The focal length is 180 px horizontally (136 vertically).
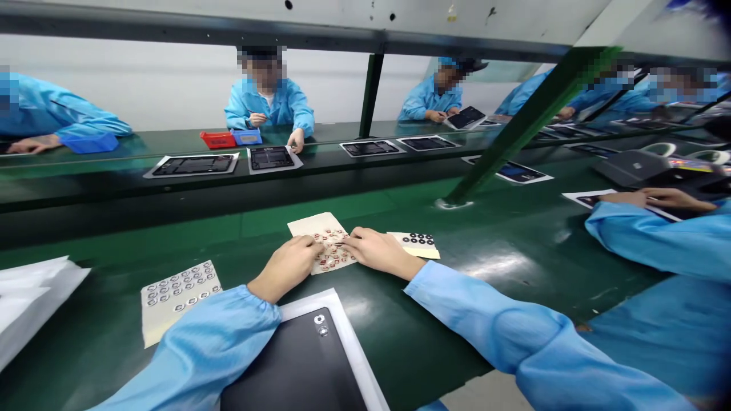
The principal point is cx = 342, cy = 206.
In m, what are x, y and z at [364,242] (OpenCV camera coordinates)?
(0.041, 0.088, 0.336)

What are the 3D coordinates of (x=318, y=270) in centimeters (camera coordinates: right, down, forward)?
(-4.7, 17.0, 36.8)

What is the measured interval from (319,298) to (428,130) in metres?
1.577

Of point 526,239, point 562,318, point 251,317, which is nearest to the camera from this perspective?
point 251,317

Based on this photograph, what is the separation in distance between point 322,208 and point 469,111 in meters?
1.495

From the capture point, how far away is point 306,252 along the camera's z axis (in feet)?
1.029

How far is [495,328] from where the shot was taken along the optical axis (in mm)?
239

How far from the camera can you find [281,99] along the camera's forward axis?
3.241ft

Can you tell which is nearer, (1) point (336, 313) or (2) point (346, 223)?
(1) point (336, 313)

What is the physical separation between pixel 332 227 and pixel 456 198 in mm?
385

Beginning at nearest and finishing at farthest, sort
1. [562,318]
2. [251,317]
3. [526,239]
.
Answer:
[251,317], [562,318], [526,239]

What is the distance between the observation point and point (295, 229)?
0.456 meters

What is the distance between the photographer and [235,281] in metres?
0.350

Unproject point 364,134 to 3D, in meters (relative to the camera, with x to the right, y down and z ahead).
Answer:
(0.117, -0.510, 0.960)

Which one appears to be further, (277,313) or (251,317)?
(277,313)

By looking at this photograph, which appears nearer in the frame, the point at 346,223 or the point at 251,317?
the point at 251,317

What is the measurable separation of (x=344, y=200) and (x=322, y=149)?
0.690 meters

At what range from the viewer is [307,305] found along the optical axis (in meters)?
0.305

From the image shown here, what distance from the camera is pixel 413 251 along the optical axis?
408mm

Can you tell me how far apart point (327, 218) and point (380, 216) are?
0.472ft

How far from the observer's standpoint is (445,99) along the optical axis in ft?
4.278

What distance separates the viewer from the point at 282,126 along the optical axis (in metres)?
1.166

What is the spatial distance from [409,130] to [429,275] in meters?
1.340
